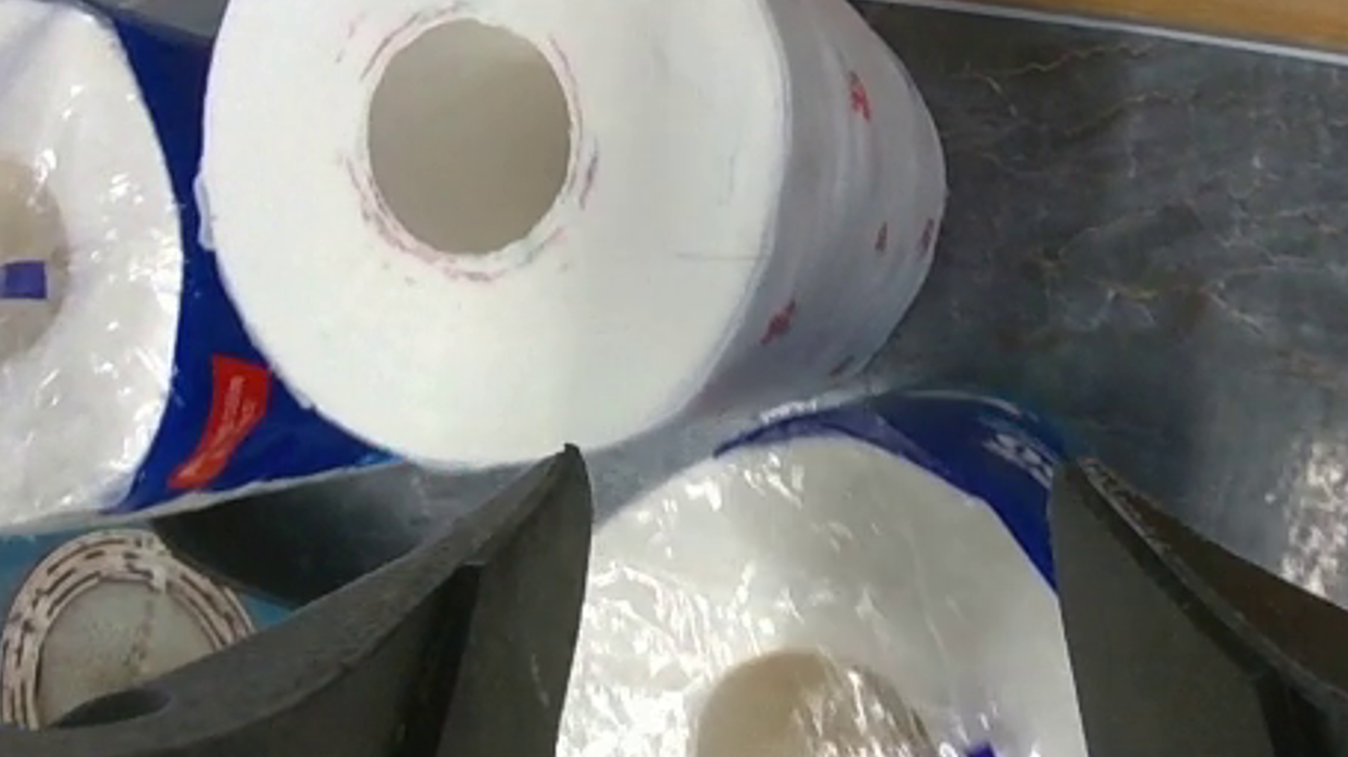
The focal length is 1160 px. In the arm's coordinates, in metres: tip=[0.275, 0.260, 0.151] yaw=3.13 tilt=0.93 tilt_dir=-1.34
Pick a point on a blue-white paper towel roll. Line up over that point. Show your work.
Blue-white paper towel roll: at (81, 374)
Going straight down, the gripper lands at: (870, 467)
Error right in the picture ~ -0.150 m
Error up in the picture ~ 0.013 m
Picture right, in the arm's axes = (cos(yaw), sin(yaw)) = (cos(3.13), sin(3.13)) = (-1.000, 0.012)
Picture up, in the arm's axes = (-sin(yaw), cos(yaw)) = (-0.012, -1.000)
Move = error right * picture right + error up * picture up = -0.150 * (-1.000, 0.012) + 0.013 * (-0.012, -1.000) = (0.150, -0.015) m
Target = tip + move = (0.275, 0.260) + (0.150, -0.015) = (0.425, 0.245) m
Distance to move = sqrt(0.150**2 + (-0.015)**2) = 0.151 m
Lined up before the move (within 0.02 m)? 0.151 >= 0.02, so no
